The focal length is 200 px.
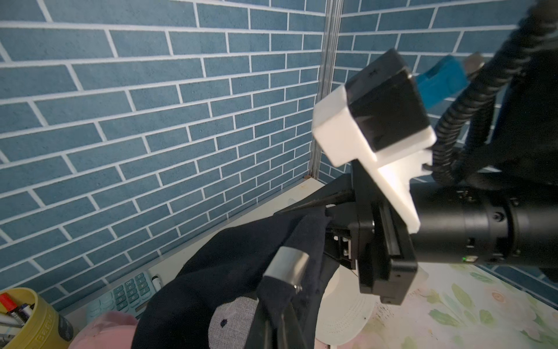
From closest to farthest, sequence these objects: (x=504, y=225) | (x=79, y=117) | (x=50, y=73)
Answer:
(x=504, y=225)
(x=50, y=73)
(x=79, y=117)

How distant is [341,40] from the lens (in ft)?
2.013

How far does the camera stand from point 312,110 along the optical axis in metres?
0.731

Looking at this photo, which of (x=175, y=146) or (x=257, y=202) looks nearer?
(x=175, y=146)

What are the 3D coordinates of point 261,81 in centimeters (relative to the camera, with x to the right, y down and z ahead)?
(-3.0, -27.3, 54.1)

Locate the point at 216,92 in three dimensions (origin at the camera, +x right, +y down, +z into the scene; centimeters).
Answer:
(-13.5, -21.2, 47.0)

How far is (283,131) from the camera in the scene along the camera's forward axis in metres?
0.680

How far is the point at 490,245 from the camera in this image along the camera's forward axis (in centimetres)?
11.7

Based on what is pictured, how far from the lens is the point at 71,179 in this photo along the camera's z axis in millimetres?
348

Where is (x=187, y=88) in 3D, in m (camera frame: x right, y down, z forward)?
(-0.184, -0.200, 0.422)

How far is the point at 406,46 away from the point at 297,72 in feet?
0.944

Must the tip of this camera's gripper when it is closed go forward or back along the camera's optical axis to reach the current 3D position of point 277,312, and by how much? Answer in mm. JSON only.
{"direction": "back", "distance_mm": 20}

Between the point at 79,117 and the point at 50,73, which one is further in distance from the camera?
the point at 79,117

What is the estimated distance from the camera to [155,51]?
0.360 meters

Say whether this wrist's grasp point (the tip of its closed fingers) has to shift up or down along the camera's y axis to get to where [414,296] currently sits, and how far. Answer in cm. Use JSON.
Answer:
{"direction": "down", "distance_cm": 18.2}

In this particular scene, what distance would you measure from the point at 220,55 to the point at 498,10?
0.558 m

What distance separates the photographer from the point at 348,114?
0.076 metres

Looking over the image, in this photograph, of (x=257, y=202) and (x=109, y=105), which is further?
(x=257, y=202)

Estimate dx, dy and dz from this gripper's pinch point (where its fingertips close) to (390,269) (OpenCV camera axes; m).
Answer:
(0.066, -0.007, 0.014)

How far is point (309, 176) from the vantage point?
2.838ft

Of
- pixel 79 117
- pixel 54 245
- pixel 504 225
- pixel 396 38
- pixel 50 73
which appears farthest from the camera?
pixel 396 38

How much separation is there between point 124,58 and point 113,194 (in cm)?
24.3

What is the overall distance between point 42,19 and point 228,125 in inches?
13.04

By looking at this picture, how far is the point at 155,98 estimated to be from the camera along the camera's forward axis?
38.8 centimetres

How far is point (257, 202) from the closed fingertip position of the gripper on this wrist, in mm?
607

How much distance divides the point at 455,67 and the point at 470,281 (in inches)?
24.42

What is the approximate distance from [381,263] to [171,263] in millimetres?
524
